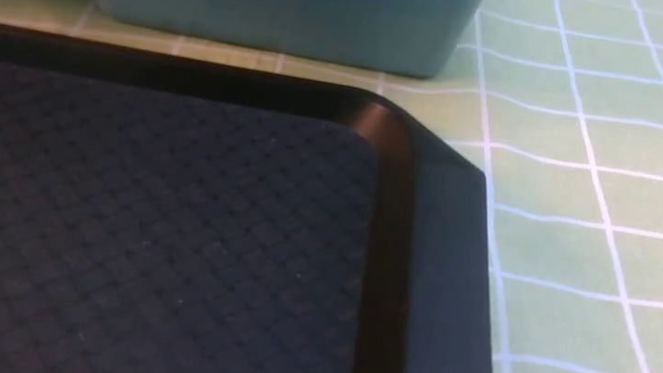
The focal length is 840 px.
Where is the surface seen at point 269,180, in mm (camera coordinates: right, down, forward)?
(-24, -2, 323)

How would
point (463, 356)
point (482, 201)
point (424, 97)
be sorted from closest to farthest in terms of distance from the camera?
point (463, 356), point (482, 201), point (424, 97)

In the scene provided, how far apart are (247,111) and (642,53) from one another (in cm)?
21.2

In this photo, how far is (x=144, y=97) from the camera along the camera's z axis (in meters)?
0.355

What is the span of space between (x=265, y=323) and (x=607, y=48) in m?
0.258

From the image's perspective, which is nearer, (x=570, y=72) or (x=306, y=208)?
(x=306, y=208)

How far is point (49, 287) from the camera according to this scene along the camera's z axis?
0.269m

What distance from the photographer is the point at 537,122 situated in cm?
37.6

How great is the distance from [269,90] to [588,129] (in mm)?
143

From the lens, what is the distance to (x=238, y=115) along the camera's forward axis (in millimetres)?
354

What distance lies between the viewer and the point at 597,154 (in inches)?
14.27

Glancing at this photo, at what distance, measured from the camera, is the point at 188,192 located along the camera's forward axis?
1.024ft

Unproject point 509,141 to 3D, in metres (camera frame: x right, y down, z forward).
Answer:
(0.077, -0.019, 0.363)

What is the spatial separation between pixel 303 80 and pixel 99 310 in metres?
0.141

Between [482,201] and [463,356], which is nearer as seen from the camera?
[463,356]

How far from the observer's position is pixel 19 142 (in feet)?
1.059

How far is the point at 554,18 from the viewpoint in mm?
453

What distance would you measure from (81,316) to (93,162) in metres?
0.077

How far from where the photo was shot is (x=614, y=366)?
0.890 ft

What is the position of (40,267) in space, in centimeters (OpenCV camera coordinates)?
(-9.5, 2.7, 27.5)

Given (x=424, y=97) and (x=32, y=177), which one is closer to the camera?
(x=32, y=177)

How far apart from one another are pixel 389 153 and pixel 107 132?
11.2cm

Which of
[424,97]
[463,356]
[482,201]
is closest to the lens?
[463,356]
